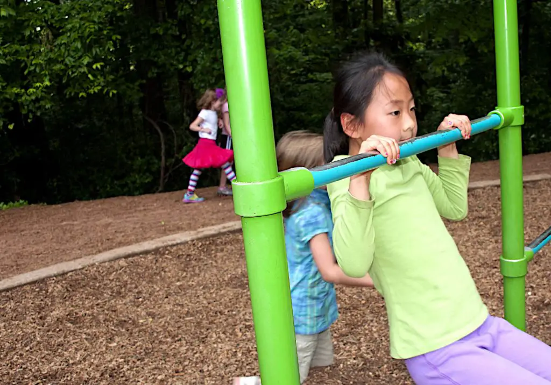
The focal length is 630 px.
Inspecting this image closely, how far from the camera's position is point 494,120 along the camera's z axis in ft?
5.56

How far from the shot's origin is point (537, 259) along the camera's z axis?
368 cm

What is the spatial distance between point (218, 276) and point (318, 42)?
7.05 metres

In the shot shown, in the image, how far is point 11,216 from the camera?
249 inches

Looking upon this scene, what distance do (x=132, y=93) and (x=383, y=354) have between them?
7.01 metres

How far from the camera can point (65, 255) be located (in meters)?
4.46

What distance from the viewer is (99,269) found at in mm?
3949

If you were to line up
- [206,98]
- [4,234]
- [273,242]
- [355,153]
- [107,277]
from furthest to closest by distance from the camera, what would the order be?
[206,98] → [4,234] → [107,277] → [355,153] → [273,242]

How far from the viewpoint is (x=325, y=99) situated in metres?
10.2

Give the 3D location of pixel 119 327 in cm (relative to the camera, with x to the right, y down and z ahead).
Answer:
(-78, 68, 316)

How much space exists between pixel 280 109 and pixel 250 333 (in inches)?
301

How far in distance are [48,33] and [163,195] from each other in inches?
93.6

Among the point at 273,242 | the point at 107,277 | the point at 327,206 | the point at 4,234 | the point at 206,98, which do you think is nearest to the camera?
the point at 273,242

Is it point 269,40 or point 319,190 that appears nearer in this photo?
point 319,190

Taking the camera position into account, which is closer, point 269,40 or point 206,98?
point 206,98

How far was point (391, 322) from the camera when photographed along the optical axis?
1427 mm

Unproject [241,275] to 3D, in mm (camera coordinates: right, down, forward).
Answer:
(-205, 498, 3791)

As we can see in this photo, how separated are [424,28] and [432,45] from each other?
3.65 m

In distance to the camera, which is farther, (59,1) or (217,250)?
(59,1)

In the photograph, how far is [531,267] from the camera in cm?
355

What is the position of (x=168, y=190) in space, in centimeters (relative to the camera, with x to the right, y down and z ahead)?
(-178, -4, 1051)

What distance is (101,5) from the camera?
7.54 m

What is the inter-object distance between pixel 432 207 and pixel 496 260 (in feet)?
7.84
